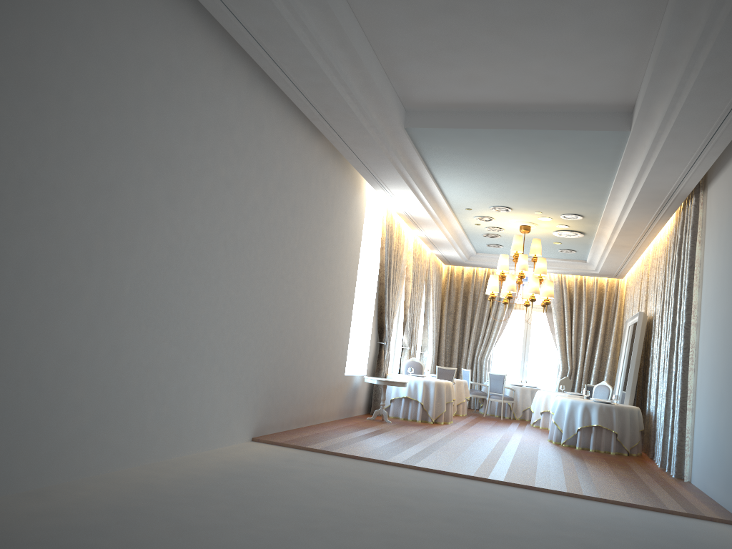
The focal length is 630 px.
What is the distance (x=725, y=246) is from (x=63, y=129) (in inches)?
293

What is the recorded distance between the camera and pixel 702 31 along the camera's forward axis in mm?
5178

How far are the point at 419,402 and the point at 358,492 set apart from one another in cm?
684

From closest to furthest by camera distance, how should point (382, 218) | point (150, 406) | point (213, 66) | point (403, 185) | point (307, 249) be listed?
1. point (150, 406)
2. point (213, 66)
3. point (307, 249)
4. point (403, 185)
5. point (382, 218)

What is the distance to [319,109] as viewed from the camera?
7.71 m

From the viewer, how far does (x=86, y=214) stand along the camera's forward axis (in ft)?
15.6

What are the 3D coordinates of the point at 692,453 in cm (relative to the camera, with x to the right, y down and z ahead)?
(446, 245, 866)

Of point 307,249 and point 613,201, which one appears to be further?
point 613,201

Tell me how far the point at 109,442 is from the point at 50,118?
2.61 m

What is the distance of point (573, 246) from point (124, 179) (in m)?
12.3

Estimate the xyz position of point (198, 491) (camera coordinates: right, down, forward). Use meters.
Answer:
(-1.32, 1.71, 5.00)

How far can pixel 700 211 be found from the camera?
923cm

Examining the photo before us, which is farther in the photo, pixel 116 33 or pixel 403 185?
pixel 403 185

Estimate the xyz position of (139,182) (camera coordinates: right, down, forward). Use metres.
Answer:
(-1.90, -0.77, 5.31)

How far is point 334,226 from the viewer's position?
10.0m

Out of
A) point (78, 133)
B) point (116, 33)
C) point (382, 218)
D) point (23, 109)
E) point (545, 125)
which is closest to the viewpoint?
point (23, 109)

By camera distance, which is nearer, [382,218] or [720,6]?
[720,6]

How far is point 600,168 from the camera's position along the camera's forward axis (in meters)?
9.40

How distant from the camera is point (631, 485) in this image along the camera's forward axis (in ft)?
25.5

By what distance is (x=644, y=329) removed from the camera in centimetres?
1211

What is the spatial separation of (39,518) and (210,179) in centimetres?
353

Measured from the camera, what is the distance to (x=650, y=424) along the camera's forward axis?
11324 mm

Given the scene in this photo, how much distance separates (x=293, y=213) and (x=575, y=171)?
14.5ft
